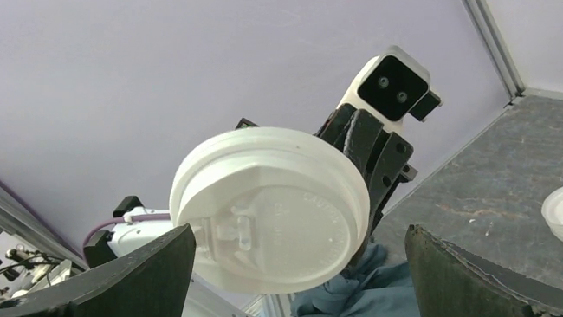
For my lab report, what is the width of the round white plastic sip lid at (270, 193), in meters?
0.09m.
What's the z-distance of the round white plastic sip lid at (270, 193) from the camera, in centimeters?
15cm.
